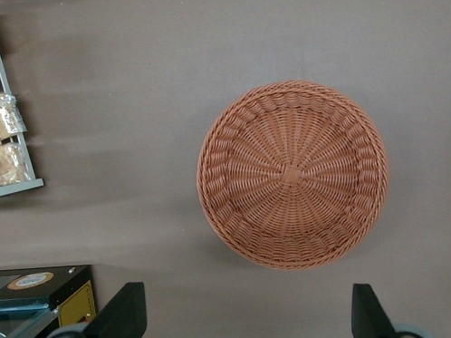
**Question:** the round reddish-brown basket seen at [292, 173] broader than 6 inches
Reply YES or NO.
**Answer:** YES

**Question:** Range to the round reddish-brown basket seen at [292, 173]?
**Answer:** About 57.7 centimeters

